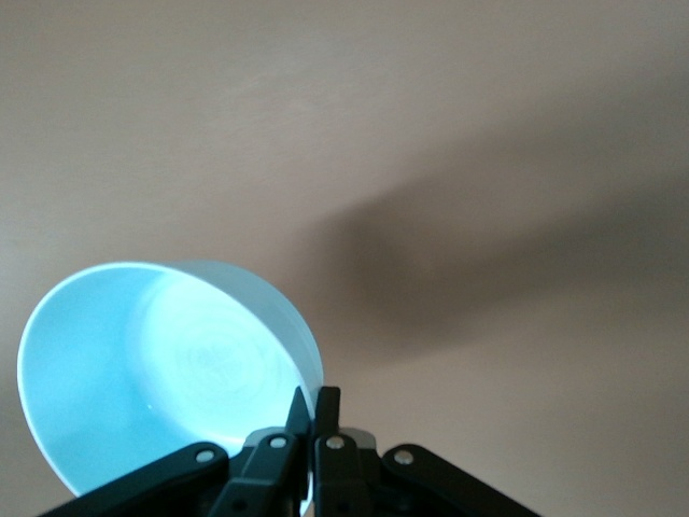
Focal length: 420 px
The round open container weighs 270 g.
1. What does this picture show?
A black gripper is at the rim of a pale blue, round, open container in front of a plain beige surface, with a soft shadow to the right.
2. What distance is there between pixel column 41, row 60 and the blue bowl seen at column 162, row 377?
About 10.5 in.
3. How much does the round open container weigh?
It weighs 270 g.
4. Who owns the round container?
I can't tell from the photo who owns it.
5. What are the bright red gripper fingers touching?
The gripper fingers are black, not red; they're at a cup-like container.
